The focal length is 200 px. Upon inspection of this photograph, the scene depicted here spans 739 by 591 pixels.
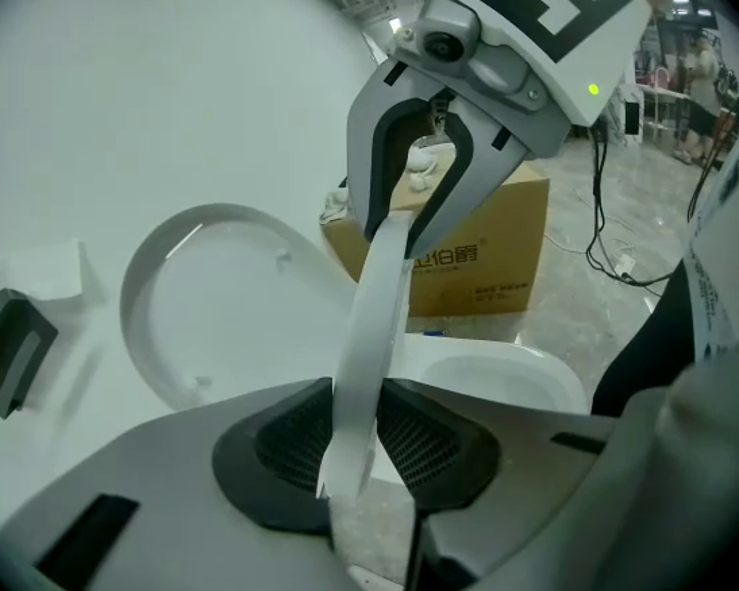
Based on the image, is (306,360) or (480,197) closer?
(480,197)

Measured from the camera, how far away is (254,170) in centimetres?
48.8

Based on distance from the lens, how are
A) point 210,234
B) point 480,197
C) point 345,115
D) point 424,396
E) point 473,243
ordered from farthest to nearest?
1. point 345,115
2. point 473,243
3. point 210,234
4. point 480,197
5. point 424,396

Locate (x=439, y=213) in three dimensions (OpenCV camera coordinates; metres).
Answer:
(0.042, -0.048, 0.113)

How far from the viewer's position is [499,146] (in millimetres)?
84

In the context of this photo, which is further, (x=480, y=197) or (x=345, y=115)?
(x=345, y=115)

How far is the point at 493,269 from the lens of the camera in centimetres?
72.8

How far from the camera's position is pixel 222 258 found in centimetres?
27.0

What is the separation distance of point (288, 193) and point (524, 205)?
0.767 meters

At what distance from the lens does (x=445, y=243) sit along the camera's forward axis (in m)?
0.687

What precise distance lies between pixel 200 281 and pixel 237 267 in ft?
0.206

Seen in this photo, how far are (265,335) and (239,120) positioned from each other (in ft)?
2.088

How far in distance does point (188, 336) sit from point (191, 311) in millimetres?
36

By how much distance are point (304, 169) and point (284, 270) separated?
561 millimetres

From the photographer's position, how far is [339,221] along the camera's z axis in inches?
29.24

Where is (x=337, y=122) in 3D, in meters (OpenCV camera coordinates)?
(-0.172, -0.984, 0.920)

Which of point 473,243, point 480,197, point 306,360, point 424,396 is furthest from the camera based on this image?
point 473,243

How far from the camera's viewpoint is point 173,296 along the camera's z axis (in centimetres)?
20.6

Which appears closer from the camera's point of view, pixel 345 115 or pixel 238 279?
pixel 238 279

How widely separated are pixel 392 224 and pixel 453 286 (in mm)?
799

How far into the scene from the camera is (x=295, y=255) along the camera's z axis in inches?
14.73

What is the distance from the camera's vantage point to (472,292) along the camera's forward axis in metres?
0.850

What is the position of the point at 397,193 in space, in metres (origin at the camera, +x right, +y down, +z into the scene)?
(0.112, -0.386, 0.720)
